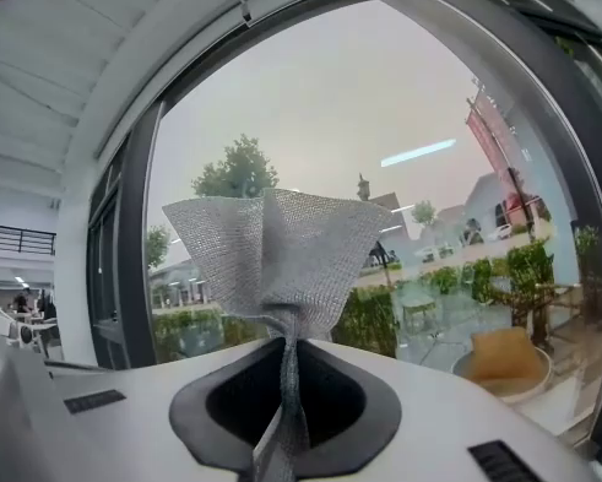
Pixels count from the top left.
Question: Estimate how far from the lens the surface at 129,207 is. Answer in a sentence.
Answer: The camera is 66.5 centimeters from the surface at 129,207.

Question: If I'm looking through this camera, how far away is the surface at 157,298? Answer in a sentence.
Answer: It's 69.0 centimeters away.

Question: Between the surface at 163,106 and the surface at 153,357, which is nearer the lens? Answer in a sentence.
Answer: The surface at 153,357 is closest.

